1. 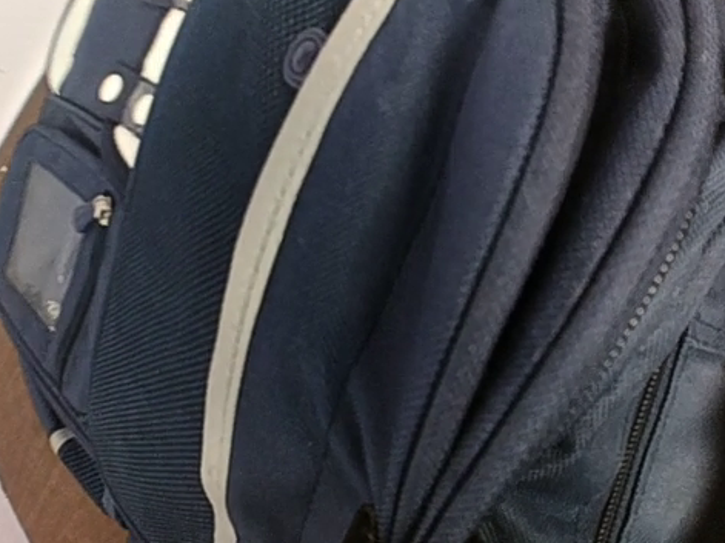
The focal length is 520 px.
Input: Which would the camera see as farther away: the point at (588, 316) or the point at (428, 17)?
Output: point at (428, 17)
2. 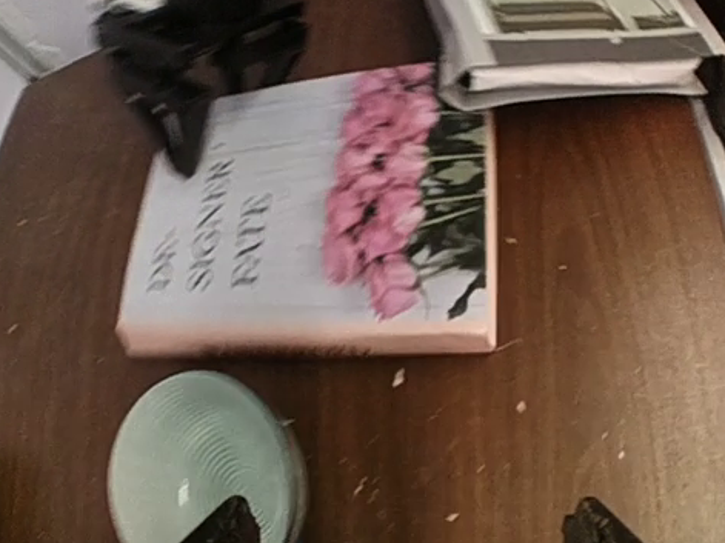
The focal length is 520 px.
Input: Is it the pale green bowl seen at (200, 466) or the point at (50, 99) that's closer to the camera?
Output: pale green bowl seen at (200, 466)
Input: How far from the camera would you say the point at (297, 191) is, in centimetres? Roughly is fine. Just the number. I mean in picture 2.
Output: 27
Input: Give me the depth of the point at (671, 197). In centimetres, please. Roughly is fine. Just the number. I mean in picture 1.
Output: 7
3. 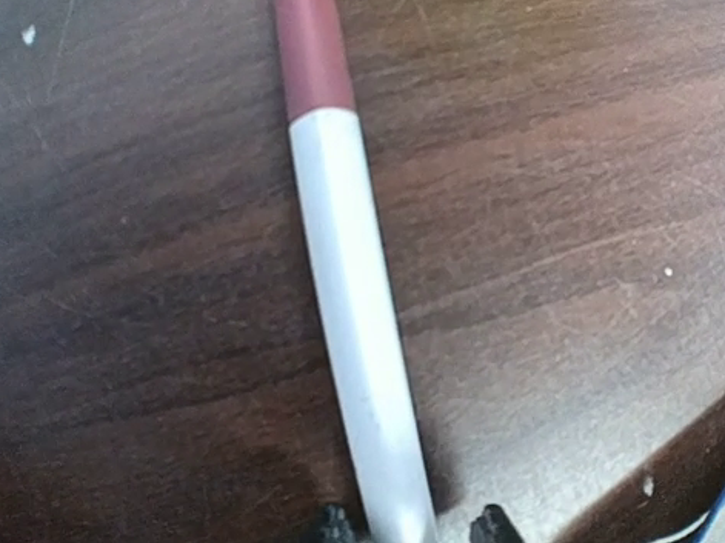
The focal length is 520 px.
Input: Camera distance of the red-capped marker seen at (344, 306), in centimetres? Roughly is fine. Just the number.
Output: 9
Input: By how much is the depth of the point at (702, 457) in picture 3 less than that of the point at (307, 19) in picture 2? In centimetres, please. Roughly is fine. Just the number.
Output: 29
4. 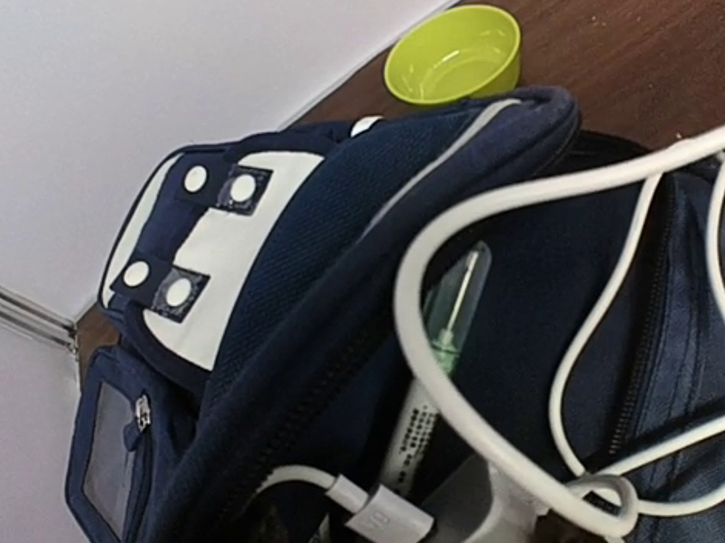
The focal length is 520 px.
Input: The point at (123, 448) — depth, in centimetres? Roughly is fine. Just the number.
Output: 25
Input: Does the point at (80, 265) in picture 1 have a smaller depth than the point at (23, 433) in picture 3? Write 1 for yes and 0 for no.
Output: 0
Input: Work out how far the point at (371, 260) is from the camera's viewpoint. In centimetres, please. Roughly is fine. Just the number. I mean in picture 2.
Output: 24
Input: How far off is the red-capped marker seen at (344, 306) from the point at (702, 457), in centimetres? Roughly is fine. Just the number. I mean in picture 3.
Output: 10
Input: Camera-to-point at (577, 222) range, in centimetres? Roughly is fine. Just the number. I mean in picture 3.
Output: 10
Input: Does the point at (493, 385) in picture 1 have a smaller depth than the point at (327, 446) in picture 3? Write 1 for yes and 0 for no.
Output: 1
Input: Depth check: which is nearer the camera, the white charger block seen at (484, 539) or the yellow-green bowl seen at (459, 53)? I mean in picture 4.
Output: white charger block
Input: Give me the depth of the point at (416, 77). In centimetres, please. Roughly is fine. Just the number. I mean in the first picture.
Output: 10
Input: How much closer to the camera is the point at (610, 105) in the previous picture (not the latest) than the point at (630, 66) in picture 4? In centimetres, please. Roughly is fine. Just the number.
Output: 24
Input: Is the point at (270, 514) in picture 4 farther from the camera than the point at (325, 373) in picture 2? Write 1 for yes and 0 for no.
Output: 0
